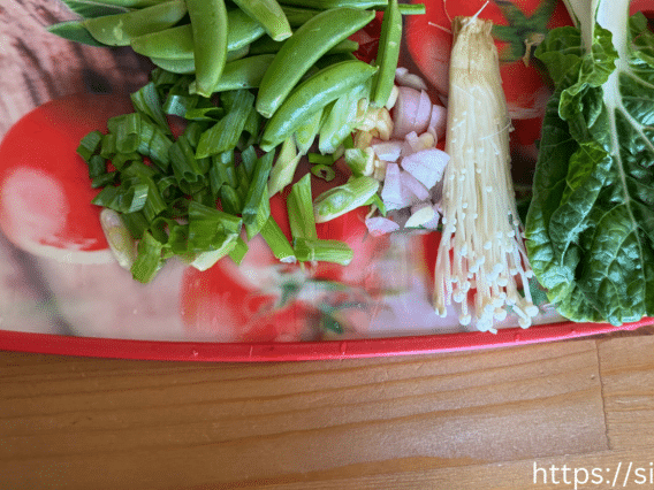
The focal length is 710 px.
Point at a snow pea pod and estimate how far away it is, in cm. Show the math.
Position in the image: (185, 44)
Endpoints: (132, 48), (263, 28)
Size in pixels = √((263 - 132)² + (48 - 28)²) = 133 px
Real size ≈ 5.9 cm
Depth = focal length · real size / size in pixels = 710 · 5.9 / 133 = 31.5 cm
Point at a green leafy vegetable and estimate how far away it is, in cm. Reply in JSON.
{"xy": [640, 153], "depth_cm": 33.4}
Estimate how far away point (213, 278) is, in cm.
32.7
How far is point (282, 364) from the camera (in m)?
0.329
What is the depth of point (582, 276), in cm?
31.9
